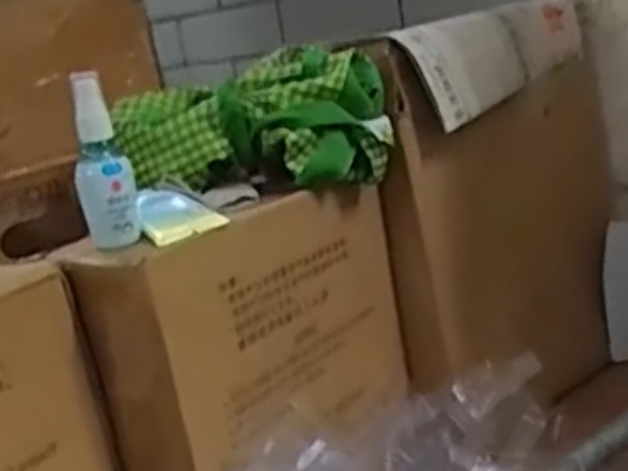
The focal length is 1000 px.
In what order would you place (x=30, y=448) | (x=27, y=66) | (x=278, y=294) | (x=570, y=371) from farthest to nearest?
(x=570, y=371), (x=27, y=66), (x=278, y=294), (x=30, y=448)

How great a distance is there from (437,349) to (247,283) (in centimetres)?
24.1

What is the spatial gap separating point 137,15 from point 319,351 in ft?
1.266

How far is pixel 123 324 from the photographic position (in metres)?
0.660

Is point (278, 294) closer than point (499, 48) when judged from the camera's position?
Yes

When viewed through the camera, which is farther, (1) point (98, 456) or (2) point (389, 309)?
(2) point (389, 309)

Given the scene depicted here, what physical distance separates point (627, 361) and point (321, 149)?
480 mm

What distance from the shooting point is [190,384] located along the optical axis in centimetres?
68.3

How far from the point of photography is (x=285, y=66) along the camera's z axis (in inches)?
32.92

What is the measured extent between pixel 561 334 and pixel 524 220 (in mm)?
136

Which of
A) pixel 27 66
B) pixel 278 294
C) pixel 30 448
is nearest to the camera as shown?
pixel 30 448

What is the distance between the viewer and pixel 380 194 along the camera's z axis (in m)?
0.848

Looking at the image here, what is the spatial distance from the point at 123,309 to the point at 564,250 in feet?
1.648

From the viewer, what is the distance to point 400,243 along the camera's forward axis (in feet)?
2.855

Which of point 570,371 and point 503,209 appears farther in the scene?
point 570,371

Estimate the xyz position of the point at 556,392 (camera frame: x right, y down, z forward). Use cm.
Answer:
(24.6, 16.0, 101.4)

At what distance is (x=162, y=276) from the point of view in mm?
665

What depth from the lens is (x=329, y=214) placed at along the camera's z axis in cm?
81.2

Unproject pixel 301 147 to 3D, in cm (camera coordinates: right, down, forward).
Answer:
(-1.0, -6.9, 78.7)

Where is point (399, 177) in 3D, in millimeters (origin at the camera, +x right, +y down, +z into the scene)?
(71, -48, 841)

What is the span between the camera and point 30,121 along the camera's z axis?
868mm

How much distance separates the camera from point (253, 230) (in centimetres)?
74.6

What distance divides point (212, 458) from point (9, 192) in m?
0.327
